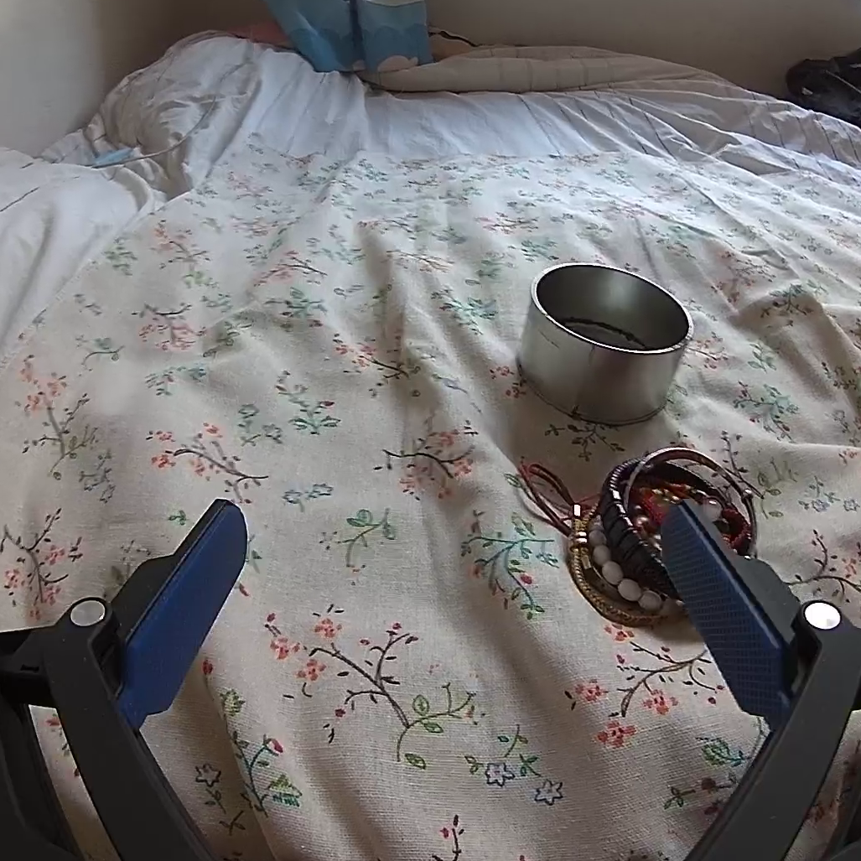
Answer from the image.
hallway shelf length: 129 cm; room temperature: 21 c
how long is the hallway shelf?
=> 129 cm
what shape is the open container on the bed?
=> it's a short, round cylinder with an open top.
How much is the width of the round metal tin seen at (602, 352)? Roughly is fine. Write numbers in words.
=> Eighty-nine millimetres.
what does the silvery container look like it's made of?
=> it looks like it's made of metal.
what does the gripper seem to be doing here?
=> it seems to be reaching for the pile of bracelets, maybe to pick them up.
